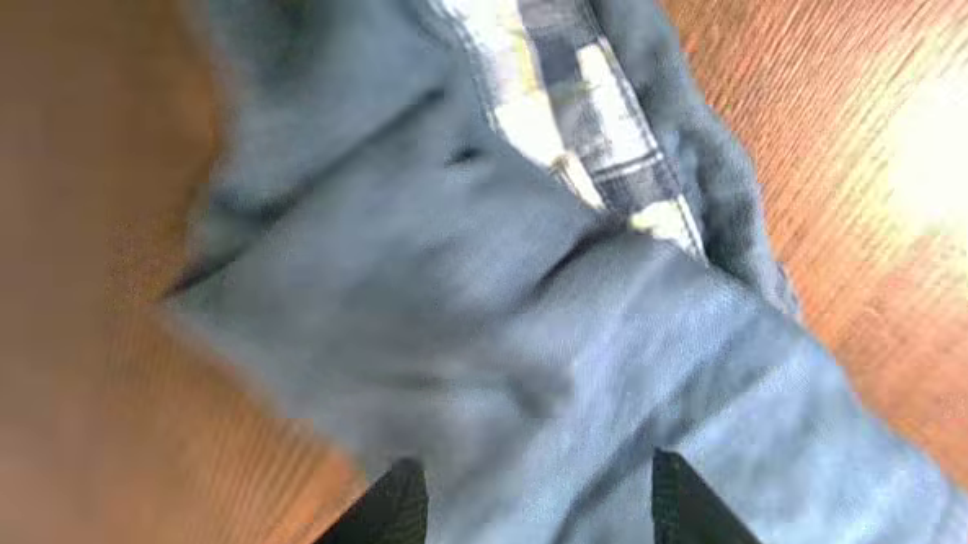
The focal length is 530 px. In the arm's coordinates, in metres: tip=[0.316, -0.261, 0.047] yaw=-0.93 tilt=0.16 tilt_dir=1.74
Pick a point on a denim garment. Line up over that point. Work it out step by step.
Denim garment: at (539, 294)
Going straight down, the gripper lands at: (536, 397)
Offset right in the picture ≈ -0.001 m
Offset up in the picture ≈ 0.024 m
Picture right, in the arm's axes = (cos(yaw), sin(yaw)) = (cos(-0.93), sin(-0.93)) = (0.598, -0.802)
Picture up, in the arm's axes = (-sin(yaw), cos(yaw)) = (0.802, 0.598)
Move = offset right * picture right + offset up * picture up = -0.001 * (0.598, -0.802) + 0.024 * (0.802, 0.598) = (0.019, 0.015) m
Goal = tip + move = (0.316, -0.261) + (0.019, 0.015) = (0.335, -0.246) m
Length of the move = sqrt(0.019^2 + 0.015^2) = 0.024 m
Lined up to begin with (within 0.02 m)? 0.024 >= 0.02, so no
